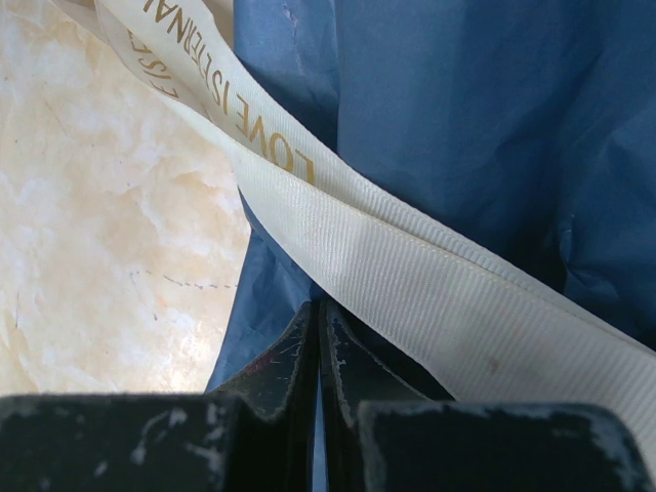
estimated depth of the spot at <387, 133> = 11cm
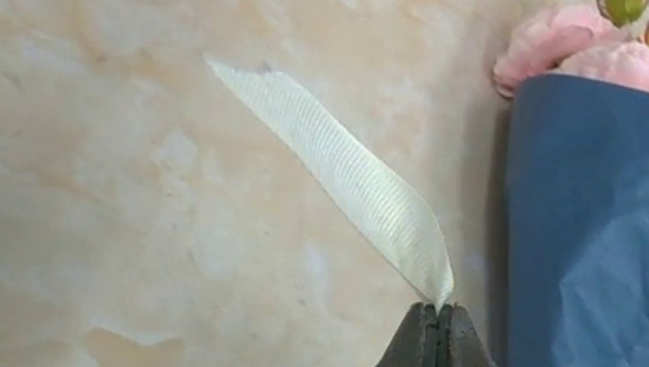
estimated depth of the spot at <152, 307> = 24cm
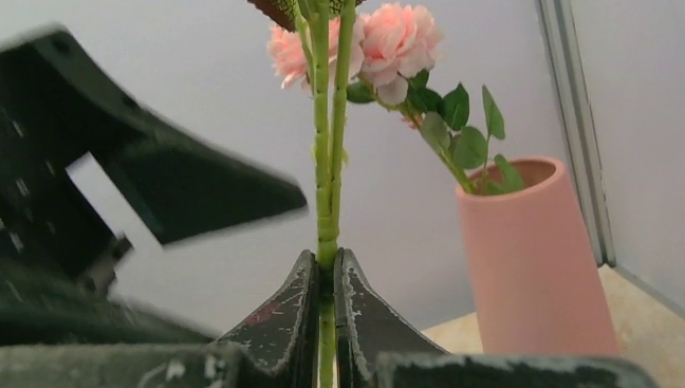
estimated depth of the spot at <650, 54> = 47cm
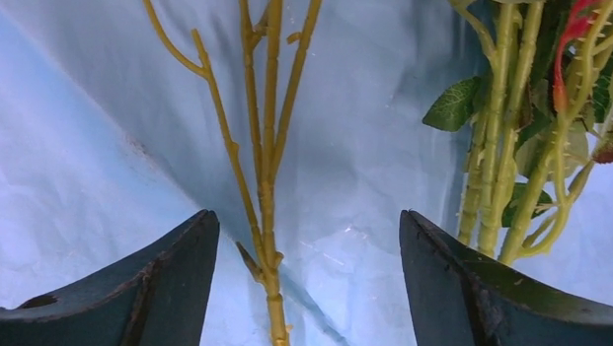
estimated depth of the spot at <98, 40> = 14cm
